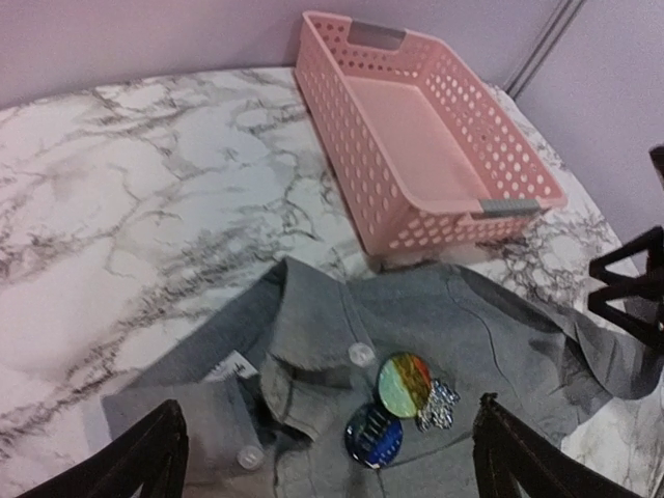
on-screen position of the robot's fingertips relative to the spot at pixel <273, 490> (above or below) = above
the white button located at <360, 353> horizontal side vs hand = right
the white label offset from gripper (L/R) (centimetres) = left 6.0
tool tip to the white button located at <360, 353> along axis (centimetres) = 8.1
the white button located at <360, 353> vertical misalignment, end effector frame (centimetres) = down 4.4
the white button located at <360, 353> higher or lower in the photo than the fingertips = higher
